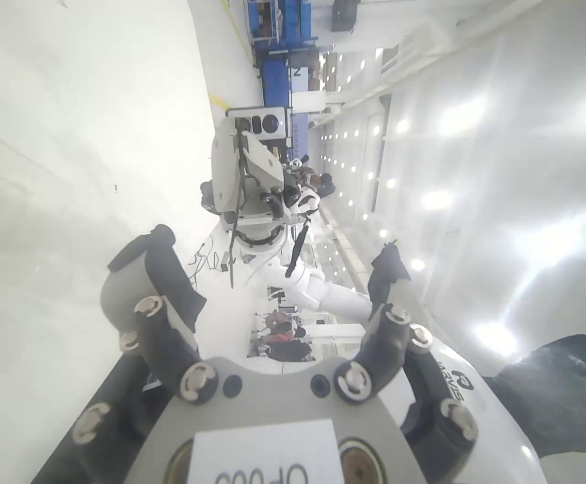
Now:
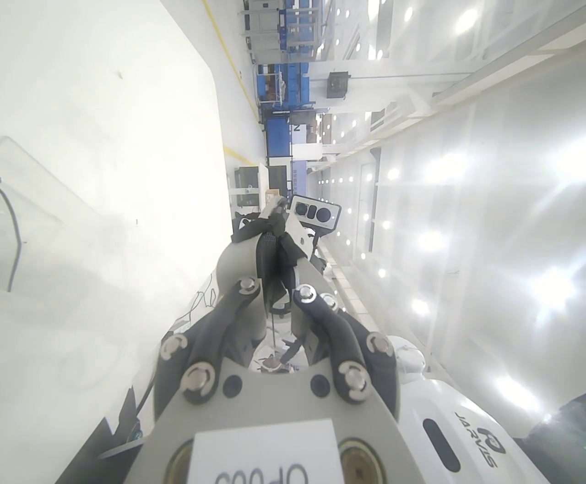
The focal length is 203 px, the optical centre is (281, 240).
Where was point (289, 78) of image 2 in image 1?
[287, 5]
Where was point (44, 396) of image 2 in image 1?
[47, 354]
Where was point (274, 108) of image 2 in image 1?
[270, 47]
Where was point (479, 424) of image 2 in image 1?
[454, 368]
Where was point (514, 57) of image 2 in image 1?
out of view
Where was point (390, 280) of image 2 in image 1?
[390, 240]
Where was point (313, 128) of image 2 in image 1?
[315, 71]
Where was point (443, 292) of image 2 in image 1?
[442, 251]
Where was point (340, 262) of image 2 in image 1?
[342, 224]
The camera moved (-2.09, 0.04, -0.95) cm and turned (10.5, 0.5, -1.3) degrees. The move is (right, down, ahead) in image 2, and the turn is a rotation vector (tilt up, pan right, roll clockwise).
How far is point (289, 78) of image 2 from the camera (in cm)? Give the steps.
In image 1: (287, 5)
Lens distortion: small
With the camera's turn undone = (287, 5) rotated by (-10.5, -0.5, 1.3) degrees = (288, 78)
Shift in x = 288 − 289 = -1 px, too small to triangulate
Estimated depth ≈ 490.4 cm
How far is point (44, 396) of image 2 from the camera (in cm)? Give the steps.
In image 1: (47, 354)
Lens distortion: small
With the camera's turn undone = (47, 354) rotated by (-10.5, -0.5, 1.3) degrees = (8, 404)
Shift in x = 8 − 44 = -36 px
Pixels from centre = 8 − 281 = -273 px
Depth = (focal length × move right − pixels from centre × move ahead) / shift = (203 × (-2.09) − (-273) × (-0.95)) / (-36) = (-424.27 − 259.35) / (-36) = -683.62 / (-36) = 19.0 cm
